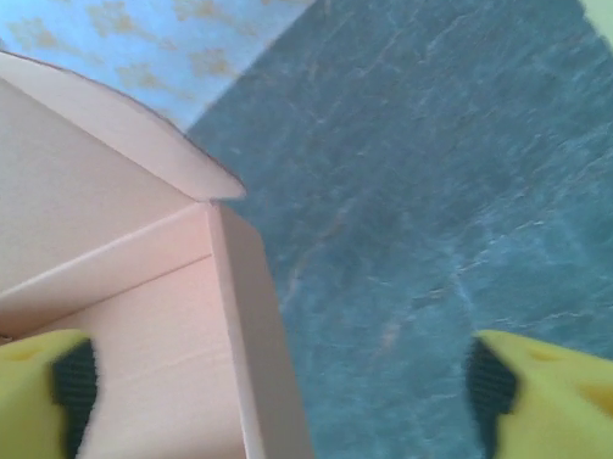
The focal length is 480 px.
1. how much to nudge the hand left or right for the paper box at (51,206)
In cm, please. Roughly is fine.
For the paper box at (51,206): 8 cm to the left.
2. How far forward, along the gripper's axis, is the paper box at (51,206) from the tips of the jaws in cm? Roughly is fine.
7 cm from the fingertips.
